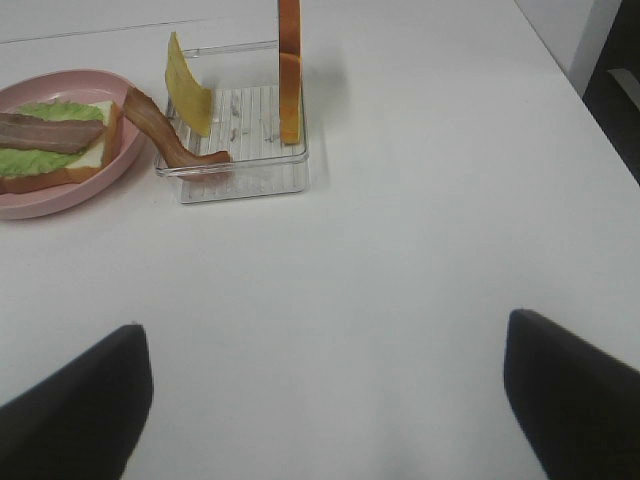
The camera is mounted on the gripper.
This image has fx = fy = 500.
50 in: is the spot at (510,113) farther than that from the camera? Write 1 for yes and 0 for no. 0
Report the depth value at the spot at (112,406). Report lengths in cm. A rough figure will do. 10
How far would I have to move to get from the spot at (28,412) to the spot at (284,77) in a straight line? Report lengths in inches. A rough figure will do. 16
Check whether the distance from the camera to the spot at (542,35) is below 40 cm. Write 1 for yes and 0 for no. 0
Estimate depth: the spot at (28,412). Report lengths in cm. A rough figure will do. 8
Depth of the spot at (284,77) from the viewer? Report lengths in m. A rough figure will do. 0.44
